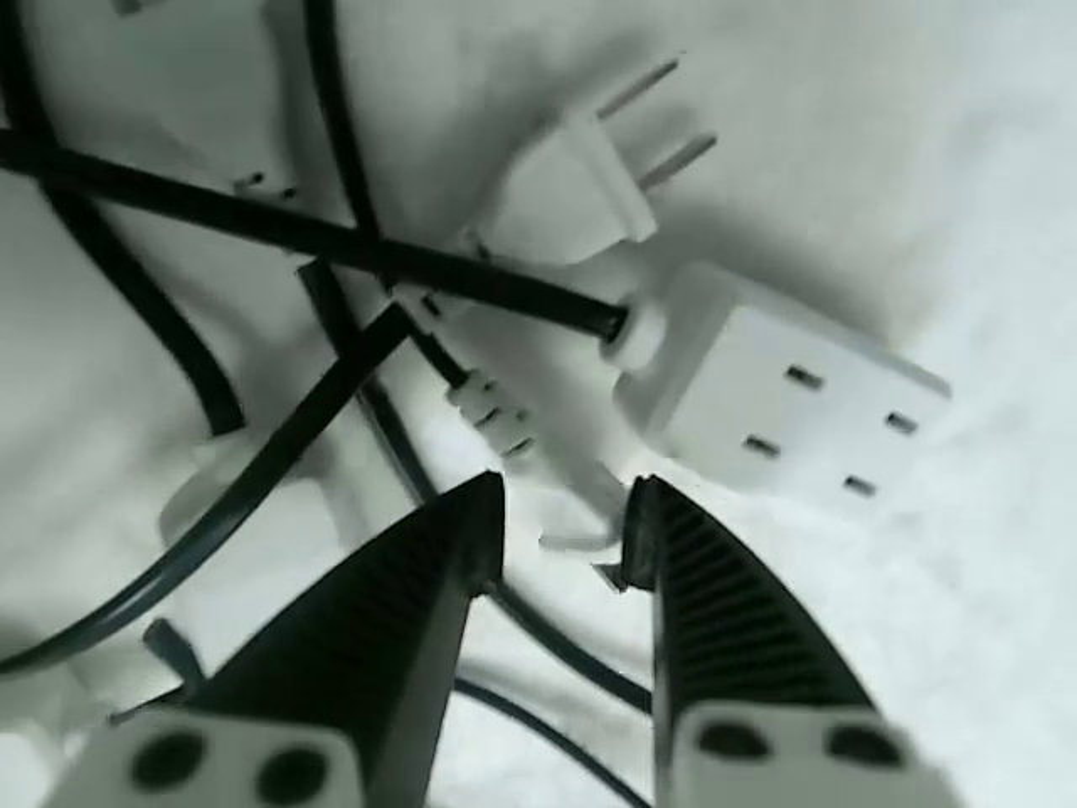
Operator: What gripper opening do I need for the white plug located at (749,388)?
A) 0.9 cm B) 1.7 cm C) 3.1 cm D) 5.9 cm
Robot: C
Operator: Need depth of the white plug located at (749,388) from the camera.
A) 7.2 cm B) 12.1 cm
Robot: B
